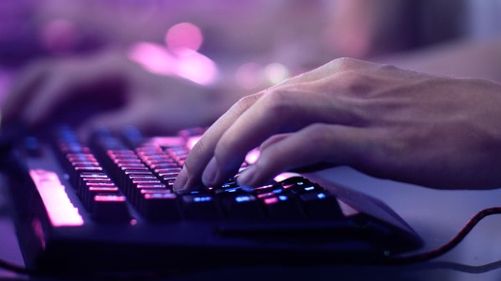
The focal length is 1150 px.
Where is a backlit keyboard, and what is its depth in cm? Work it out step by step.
Pixel: (181, 226)
Opposite edges: (12, 193), (418, 238)
Size in the image = √((418 − 12)² + (238 − 193)²) = 408 px
Physical size ≈ 23.0 cm
Depth = focal length × physical size / size in the image = 1150 × 23.0 / 408 = 64.8 cm
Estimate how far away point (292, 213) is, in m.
0.65
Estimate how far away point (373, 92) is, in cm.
71.0
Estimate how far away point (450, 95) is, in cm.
69.5
